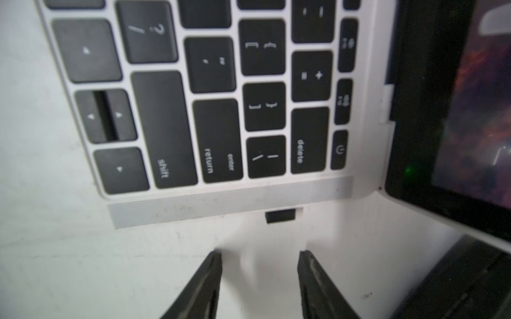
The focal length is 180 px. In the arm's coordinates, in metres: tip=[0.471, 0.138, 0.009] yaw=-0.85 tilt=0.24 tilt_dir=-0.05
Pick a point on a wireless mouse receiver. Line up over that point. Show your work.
Wireless mouse receiver: at (279, 216)
Where the gripper would land: (258, 259)
Gap right in the picture ≈ 0.010 m
Gap up in the picture ≈ 0.024 m
Picture right, in the arm's axes = (cos(yaw), sin(yaw)) = (cos(-0.85), sin(-0.85)) = (0.660, -0.751)
Picture up, in the arm's axes = (-sin(yaw), cos(yaw)) = (0.751, 0.660)
Move = gap right × picture right + gap up × picture up = 0.010 × (0.660, -0.751) + 0.024 × (0.751, 0.660) = (0.025, 0.008) m
New position = tip + move = (0.471, 0.138) + (0.025, 0.008) = (0.496, 0.146) m
Distance to move = √(0.025² + 0.008²) = 0.026 m
Lined up to begin with (within 0.02 m)? 0.026 ≥ 0.02, so no
